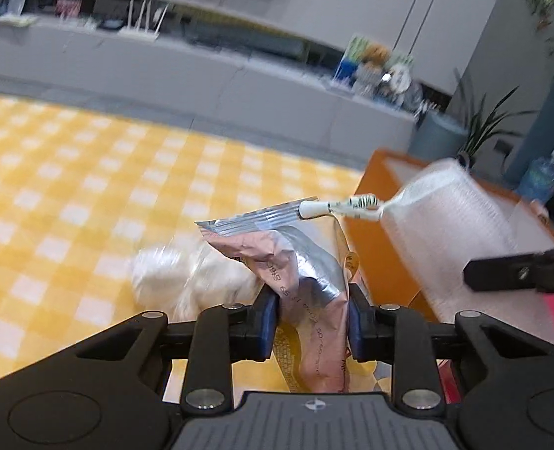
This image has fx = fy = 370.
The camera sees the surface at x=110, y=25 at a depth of 1.45 meters.
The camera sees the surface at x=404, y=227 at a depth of 0.19 meters.
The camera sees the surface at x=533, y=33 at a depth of 1.65 meters.
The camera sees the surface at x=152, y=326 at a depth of 0.09 meters.
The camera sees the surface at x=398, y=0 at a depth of 1.58 meters.
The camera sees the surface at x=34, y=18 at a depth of 1.36 meters.
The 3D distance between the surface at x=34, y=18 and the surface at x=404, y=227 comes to 2.04 meters.
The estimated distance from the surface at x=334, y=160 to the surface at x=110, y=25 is 1.30 meters.
